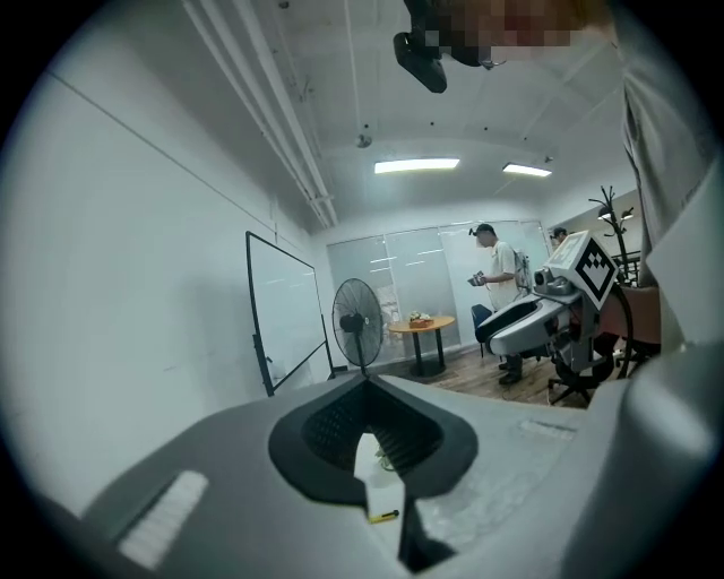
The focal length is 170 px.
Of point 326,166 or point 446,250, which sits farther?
point 446,250

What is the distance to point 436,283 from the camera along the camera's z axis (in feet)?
9.71

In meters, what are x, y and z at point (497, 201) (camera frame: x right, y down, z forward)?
(2.925, -1.964, 2.940)

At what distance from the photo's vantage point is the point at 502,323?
193 mm

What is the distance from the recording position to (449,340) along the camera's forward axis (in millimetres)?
2881

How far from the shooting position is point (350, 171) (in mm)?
2664

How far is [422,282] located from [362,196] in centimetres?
201.3

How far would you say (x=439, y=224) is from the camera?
299.1cm

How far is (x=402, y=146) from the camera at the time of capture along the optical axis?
7.441ft

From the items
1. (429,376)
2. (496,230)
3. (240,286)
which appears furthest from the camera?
(496,230)

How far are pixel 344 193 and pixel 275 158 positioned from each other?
4.830 ft

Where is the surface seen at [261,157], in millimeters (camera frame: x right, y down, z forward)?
(-1225, -1592, 1541)

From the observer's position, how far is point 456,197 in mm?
2988

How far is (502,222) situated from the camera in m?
2.91

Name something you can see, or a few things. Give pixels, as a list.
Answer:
- yellow knife [382, 517]

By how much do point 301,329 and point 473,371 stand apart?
2.22 meters

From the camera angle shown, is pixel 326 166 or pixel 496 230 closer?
pixel 326 166

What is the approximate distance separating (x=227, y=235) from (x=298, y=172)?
108.5 cm
